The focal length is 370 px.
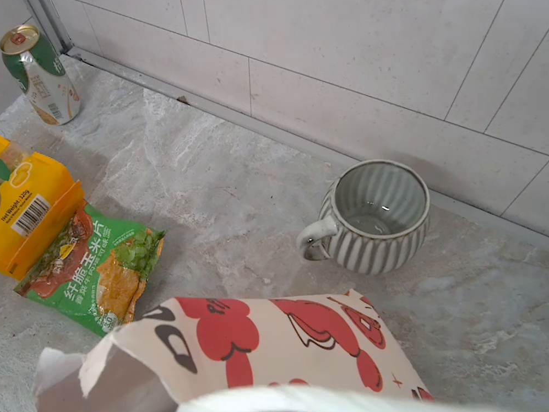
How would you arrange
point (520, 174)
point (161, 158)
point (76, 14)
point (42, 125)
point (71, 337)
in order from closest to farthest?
1. point (71, 337)
2. point (520, 174)
3. point (161, 158)
4. point (42, 125)
5. point (76, 14)

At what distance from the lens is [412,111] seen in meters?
0.438

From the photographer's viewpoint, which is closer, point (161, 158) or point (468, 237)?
point (468, 237)

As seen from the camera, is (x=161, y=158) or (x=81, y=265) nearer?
(x=81, y=265)

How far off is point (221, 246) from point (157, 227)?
0.286ft

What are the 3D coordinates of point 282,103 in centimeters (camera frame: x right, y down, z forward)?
(0.5, -12.2, 52.1)

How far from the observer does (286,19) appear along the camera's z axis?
433 millimetres

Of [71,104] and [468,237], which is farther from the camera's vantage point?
[71,104]

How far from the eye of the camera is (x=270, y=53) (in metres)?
0.474

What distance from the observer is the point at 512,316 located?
391mm

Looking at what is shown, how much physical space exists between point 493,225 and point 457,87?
14.7 centimetres

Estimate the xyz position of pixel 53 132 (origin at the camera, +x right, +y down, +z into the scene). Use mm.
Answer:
(-340, -104, 534)

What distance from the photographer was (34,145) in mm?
522

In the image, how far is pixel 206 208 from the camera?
45.9 cm

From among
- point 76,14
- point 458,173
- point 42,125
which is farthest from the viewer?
point 76,14

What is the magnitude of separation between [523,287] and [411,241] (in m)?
0.138

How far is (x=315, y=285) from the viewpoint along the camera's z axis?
40.6cm

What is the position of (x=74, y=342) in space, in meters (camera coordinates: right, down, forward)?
(-0.222, 0.142, 0.368)

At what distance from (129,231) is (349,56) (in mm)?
292

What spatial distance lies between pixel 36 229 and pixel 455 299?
1.498 feet

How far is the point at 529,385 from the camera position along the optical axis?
1.173ft

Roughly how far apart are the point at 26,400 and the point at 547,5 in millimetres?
556

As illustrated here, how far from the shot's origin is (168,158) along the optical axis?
50.2cm
